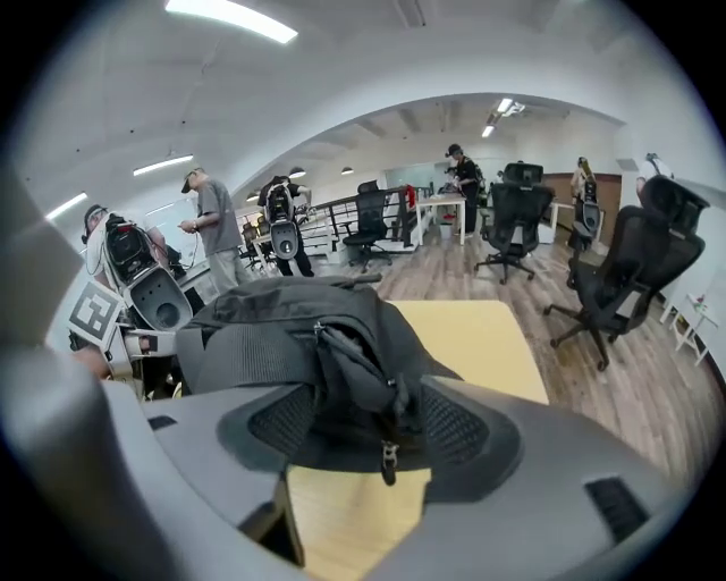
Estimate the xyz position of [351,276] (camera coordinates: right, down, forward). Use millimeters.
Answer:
(-195, -202, 2305)

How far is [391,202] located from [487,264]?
164.8cm

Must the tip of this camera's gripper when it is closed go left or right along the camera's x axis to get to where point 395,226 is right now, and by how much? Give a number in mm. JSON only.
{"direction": "right", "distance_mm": 489}

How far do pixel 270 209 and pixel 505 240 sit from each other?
248.5cm

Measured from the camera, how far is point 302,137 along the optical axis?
7.263ft

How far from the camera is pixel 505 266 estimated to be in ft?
4.975

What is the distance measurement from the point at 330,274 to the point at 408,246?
51.83 inches

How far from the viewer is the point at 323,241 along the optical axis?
10.808ft

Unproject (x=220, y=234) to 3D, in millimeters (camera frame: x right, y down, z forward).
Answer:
(-1226, -482, 1156)

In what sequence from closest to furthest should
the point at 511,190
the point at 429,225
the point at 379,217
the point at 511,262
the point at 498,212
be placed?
the point at 511,190 < the point at 498,212 < the point at 511,262 < the point at 379,217 < the point at 429,225

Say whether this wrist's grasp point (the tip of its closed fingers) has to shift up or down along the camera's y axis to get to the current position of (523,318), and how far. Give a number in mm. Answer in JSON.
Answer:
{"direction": "down", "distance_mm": 163}

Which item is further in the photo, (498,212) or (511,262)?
(511,262)

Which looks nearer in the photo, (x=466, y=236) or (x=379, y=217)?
(x=379, y=217)

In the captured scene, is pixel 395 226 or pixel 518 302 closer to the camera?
pixel 518 302

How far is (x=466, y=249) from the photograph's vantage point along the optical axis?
245.5 cm

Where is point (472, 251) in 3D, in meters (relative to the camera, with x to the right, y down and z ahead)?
(1.640, -0.612, 2.341)

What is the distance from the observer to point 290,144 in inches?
92.38

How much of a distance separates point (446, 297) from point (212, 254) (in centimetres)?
214.0

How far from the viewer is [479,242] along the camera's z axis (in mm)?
2654

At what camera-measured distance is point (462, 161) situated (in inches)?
89.36

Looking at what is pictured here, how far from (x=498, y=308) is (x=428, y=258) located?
2.291 m

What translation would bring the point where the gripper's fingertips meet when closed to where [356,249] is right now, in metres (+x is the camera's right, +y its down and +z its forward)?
(-0.134, -0.738, 2.622)

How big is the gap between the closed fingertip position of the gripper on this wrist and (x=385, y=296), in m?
1.633

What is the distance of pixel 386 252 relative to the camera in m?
2.674

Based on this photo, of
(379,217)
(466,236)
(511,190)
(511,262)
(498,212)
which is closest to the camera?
(511,190)

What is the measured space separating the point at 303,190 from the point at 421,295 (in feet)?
6.117

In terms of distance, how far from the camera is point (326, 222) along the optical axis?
2842 millimetres
